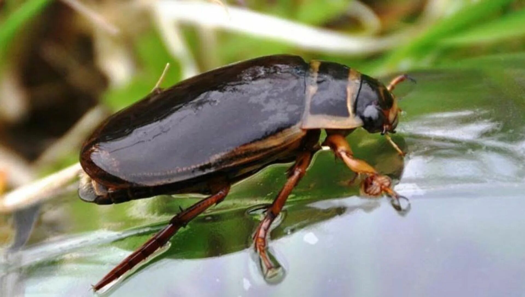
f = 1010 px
the spot at pixel [474, 249] ↔ the diving beetle at [233, 138] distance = 24 mm.
depth at the diving beetle at [233, 138] = 91 mm.
point-to-point distance the spot at pixel [424, 249]–the spot at pixel [404, 240] = 2 mm.
camera range to the spot at pixel [474, 249] = 81 mm.
the spot at pixel [180, 228] distance from lens = 92 mm.
depth to the spot at pixel [404, 240] = 83 mm.
the spot at pixel [424, 249] depth estimate = 82 mm.
